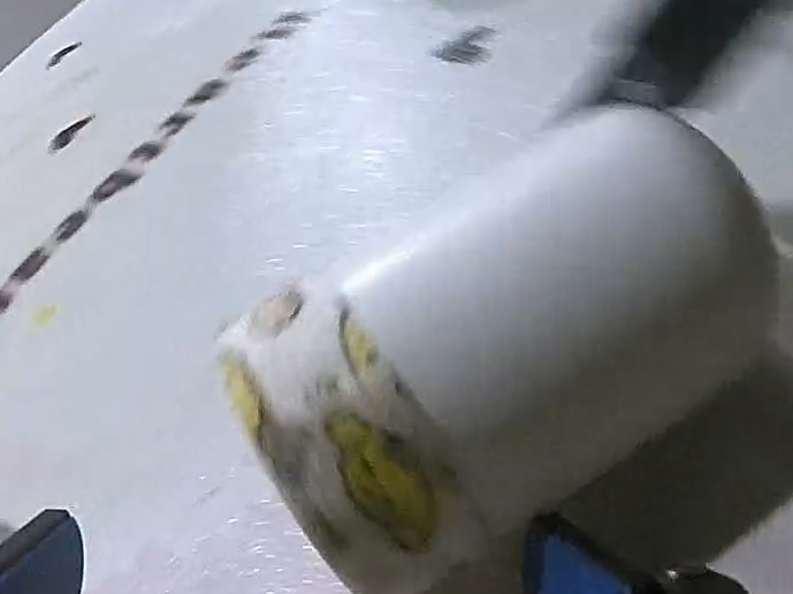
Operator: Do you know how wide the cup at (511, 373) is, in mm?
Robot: 52 mm.
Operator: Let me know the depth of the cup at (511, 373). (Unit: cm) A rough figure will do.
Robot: 13 cm.
